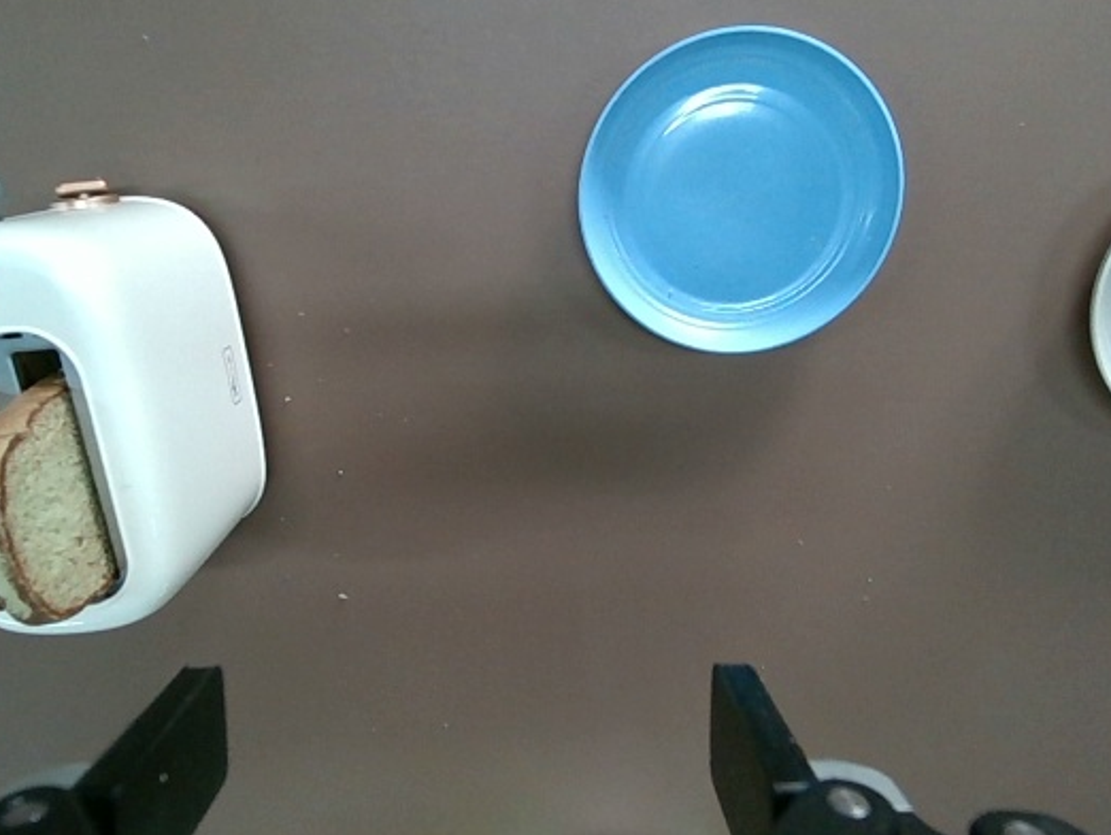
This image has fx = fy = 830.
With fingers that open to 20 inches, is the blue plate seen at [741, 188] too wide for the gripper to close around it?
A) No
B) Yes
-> A
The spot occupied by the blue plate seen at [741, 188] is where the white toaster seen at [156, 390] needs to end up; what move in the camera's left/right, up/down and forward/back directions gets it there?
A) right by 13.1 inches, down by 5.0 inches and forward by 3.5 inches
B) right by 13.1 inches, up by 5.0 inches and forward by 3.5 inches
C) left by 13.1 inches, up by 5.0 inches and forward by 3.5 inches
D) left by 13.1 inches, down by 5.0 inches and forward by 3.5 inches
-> B
